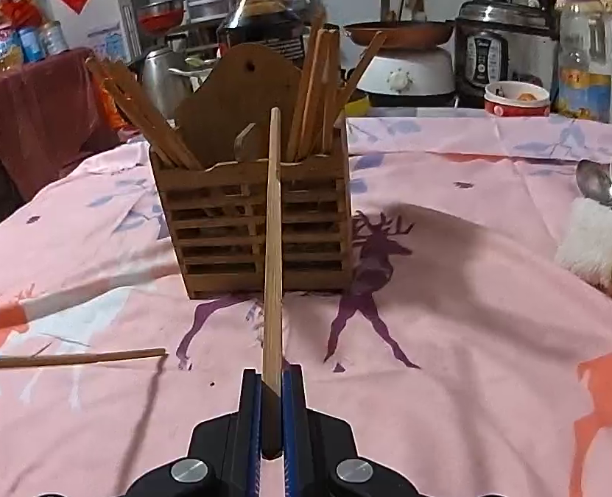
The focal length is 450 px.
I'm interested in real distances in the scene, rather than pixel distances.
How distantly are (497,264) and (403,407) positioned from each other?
0.544 feet

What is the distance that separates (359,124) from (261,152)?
394 mm

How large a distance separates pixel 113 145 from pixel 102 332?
7.017 feet

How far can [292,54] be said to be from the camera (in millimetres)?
353

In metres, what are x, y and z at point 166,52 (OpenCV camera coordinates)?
(-0.353, -0.514, 1.063)

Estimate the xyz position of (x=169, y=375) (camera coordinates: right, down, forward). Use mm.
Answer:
(-96, 90, 300)

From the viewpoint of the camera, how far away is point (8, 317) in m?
0.367

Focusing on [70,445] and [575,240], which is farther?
[575,240]

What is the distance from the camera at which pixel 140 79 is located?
1.073m

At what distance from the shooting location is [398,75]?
0.895m

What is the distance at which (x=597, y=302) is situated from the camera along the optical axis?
0.936 feet

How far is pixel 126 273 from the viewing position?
405 mm

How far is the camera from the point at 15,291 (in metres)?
0.416

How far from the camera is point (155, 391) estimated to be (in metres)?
0.288

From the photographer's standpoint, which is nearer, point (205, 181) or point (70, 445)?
point (70, 445)

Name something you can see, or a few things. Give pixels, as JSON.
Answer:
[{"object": "holder", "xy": [259, 230]}]

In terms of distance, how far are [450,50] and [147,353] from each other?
3.067 feet

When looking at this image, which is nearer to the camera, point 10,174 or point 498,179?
point 498,179
